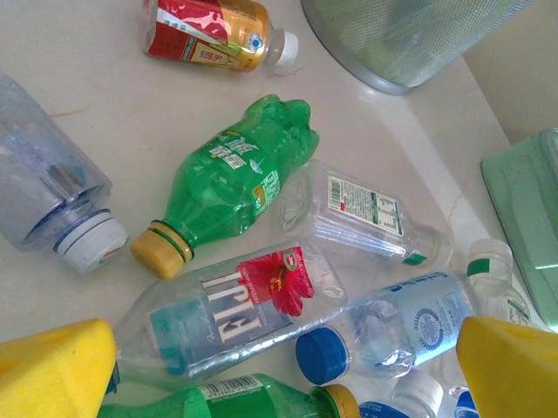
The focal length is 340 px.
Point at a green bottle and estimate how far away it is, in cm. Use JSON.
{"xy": [235, 178], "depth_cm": 20.6}
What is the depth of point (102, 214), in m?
0.179
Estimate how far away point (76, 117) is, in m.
0.231
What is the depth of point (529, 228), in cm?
41.4
